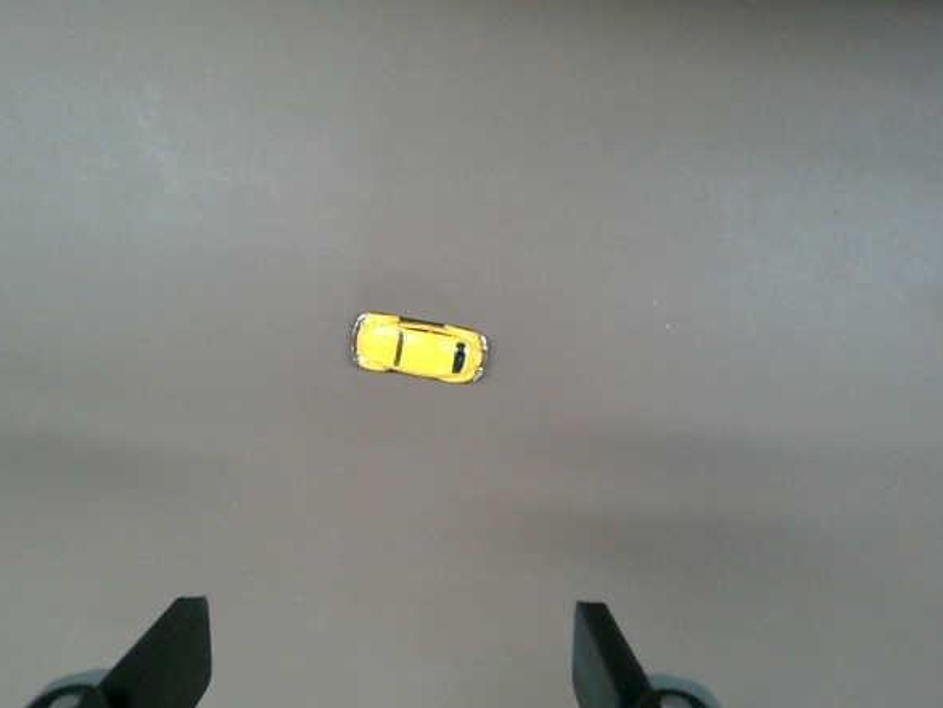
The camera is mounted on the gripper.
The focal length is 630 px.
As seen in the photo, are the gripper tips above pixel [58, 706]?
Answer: Yes
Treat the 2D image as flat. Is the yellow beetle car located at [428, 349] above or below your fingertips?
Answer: Above
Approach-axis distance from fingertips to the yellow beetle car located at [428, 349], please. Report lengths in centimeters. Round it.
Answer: About 35 centimeters
